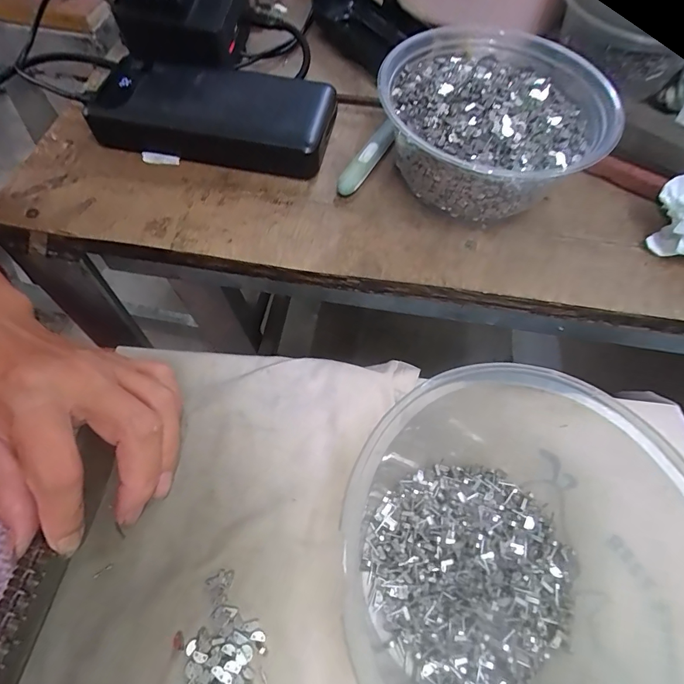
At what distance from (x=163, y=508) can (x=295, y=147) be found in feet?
0.729

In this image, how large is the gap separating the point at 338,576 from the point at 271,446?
0.230 ft

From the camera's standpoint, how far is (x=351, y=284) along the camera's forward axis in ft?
0.845

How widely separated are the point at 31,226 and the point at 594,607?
37.2 centimetres

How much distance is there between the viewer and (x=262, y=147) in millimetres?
271

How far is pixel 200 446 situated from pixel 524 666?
182 millimetres

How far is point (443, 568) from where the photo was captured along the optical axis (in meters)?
0.197

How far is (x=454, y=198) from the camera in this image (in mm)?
247

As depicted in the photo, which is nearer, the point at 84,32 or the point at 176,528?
the point at 176,528

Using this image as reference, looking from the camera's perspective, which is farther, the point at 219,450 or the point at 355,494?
the point at 219,450

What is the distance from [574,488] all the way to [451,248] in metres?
0.152

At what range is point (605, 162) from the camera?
0.922ft

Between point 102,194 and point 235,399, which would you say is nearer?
point 235,399

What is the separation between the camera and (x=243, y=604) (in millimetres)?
191

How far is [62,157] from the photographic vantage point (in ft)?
0.947

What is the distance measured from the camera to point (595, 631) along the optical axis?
0.203 meters

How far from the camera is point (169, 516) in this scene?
208mm

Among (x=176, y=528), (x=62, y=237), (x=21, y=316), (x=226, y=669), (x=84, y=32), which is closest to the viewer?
(x=226, y=669)

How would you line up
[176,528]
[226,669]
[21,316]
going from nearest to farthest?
[226,669]
[176,528]
[21,316]

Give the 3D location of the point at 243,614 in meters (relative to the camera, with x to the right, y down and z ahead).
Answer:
(-0.044, 0.121, 0.189)

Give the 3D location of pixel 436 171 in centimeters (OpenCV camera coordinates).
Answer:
(5.2, -9.5, 23.7)

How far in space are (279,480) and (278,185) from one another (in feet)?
0.614

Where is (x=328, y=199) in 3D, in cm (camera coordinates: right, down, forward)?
(-0.9, -9.4, 28.0)
